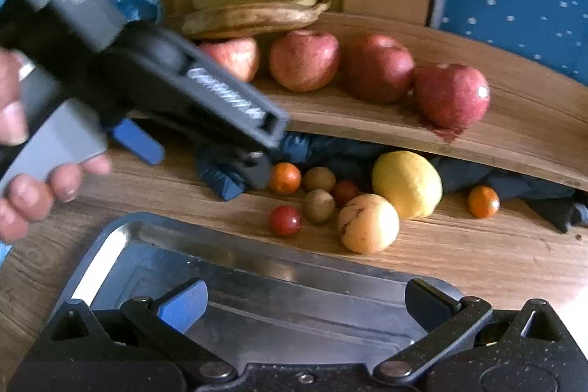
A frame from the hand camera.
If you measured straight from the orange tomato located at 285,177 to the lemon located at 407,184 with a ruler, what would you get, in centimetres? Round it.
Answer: 10 cm
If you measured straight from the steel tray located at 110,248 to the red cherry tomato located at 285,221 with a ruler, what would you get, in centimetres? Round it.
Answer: 15 cm
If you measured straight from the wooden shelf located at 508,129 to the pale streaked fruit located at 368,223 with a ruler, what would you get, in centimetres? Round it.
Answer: 19 cm
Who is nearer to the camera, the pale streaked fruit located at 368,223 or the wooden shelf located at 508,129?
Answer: the pale streaked fruit
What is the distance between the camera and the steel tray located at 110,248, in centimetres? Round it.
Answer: 22 cm
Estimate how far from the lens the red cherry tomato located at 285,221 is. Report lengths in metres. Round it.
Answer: 0.24 m
